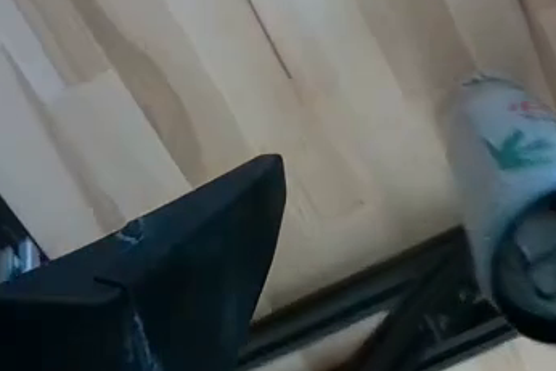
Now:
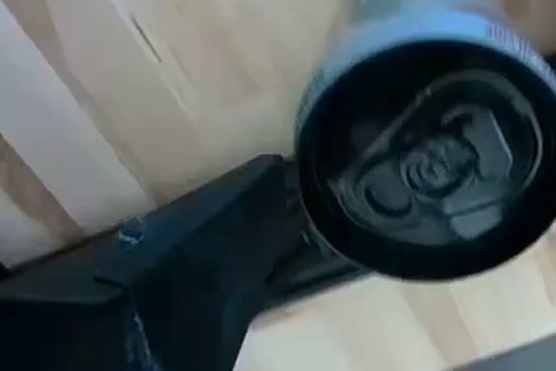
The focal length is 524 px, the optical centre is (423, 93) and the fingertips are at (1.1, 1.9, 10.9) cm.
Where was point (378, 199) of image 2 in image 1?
[539, 292]
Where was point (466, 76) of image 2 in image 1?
out of view
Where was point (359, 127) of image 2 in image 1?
[527, 242]
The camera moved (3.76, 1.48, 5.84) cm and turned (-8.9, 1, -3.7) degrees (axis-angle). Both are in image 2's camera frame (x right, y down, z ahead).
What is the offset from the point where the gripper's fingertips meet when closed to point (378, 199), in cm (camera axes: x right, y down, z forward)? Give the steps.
Match in image 1: (539, 292)
Lens distortion: small
Without the rotation = (539, 292) rotated by (8.9, -1, 3.7) degrees = (515, 209)
Parallax in x = 515 − 378 = 137 px
Pixels from centre = 515 − 423 = 92 px
Depth = (focal length × move right − pixels from centre × move ahead) ÷ parallax = (524 × 3.76 − 92 × 5.84) ÷ 137 = (1970.24 − 537.28) ÷ 137 = 1432.96 ÷ 137 = 10.5 cm
Right of the camera = (x − centre x) × depth ÷ focal length = (378 − 423) × 10.5 ÷ 524 = -0.9 cm
Down from the camera = (y − centre y) × depth ÷ focal length = (199 − 93) × 10.5 ÷ 524 = 2.1 cm
From the fingertips = (right, down, depth) − fingertips = (-0.9, 2.1, 10.5) − (1.1, 1.9, 10.9) = (-2.0, 0.2, -0.4) cm
Between the fingers? yes
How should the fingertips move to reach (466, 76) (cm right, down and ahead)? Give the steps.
Match in image 1: out of view, so can't triangulate
Estimated depth ≈ 9.7 cm
Right of the camera = (x − centre x) × depth ÷ focal length = (466 − 423) × 9.7 ÷ 524 = 0.8 cm
Down from the camera = (y − centre y) × depth ÷ focal length = (76 − 93) × 9.7 ÷ 524 = -0.3 cm
From the fingertips = (right, down, depth) − fingertips = (0.8, -0.3, 9.7) − (1.1, 1.9, 10.9) = (-0.3, -2.2, -1.2) cm
Between the fingers? no
